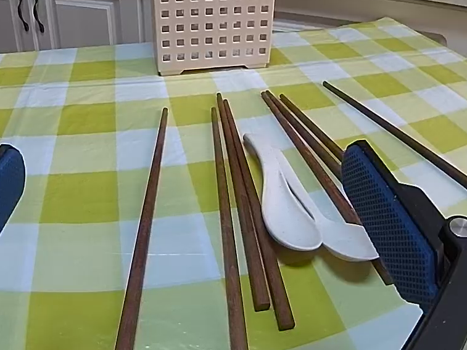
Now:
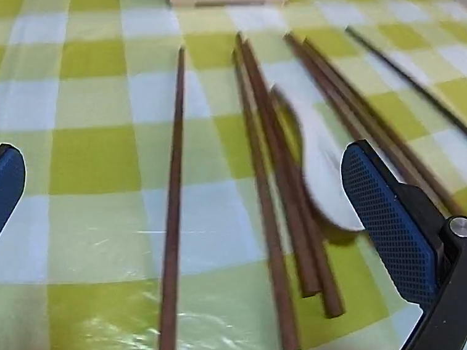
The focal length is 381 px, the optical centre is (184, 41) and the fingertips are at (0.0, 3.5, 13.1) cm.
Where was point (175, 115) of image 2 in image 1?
[153, 160]
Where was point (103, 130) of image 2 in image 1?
[91, 174]
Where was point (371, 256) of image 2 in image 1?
[327, 276]
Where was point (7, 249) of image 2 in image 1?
[0, 263]
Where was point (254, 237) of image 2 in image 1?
[214, 260]
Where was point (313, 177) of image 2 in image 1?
[273, 210]
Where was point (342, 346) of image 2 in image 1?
out of view
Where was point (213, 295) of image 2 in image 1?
[172, 306]
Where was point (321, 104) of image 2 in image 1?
[289, 149]
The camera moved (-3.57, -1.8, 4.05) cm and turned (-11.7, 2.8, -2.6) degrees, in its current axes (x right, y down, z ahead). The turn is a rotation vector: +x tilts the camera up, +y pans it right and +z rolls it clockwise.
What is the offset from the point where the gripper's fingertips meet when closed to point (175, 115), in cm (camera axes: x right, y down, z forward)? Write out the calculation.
Match in image 1: (153, 160)
Lens distortion: small
Without the rotation = (153, 160) rotated by (11.7, -2.8, 2.6) degrees = (132, 77)
Disparity in x = 132 - 175 = -43 px
Pixels from centre = 132 - 184 = -52 px
Depth = (focal length * move right - pixels from centre * move ahead) / disparity = (381 * (-3.57) - (-52) * 4.05) / (-43) = (-1360.17 - (-210.6)) / (-43) = -1149.57 / (-43) = 26.7 cm
Right of the camera = (x - centre x) * depth / focal length = (175 - 184) * 26.7 / 381 = -0.6 cm
Down from the camera = (y - centre y) * depth / focal length = (115 - 41) * 26.7 / 381 = 5.2 cm
Offset = (right, down, depth) - fingertips = (-0.6, 5.2, 26.7) - (0.0, 3.5, 13.1) = (-0.6, 1.7, 13.6) cm
Would the fingertips close on that exact spot? no
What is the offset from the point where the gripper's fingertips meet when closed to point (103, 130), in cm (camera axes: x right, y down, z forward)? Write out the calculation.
Match in image 1: (91, 174)
Lens distortion: too large to triangulate
Estimated depth: about 25.1 cm
Right of the camera: about -5.5 cm
Down from the camera: about 6.1 cm
Offset = (right, down, depth) - fingertips = (-5.5, 6.1, 25.1) - (0.0, 3.5, 13.1) = (-5.5, 2.6, 12.0) cm
Would the fingertips close on that exact spot? no
